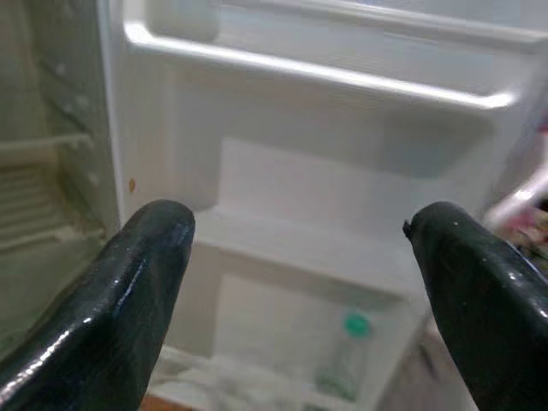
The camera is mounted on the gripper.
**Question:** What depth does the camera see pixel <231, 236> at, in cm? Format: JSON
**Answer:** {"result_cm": 37}

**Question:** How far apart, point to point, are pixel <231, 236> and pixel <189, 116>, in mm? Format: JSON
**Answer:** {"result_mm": 131}

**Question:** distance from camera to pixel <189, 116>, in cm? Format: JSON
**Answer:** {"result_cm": 33}

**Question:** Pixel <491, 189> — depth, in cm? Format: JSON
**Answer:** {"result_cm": 28}

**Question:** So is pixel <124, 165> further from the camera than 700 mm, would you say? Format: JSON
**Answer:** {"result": false}

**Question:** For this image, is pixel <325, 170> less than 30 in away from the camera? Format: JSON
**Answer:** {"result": true}

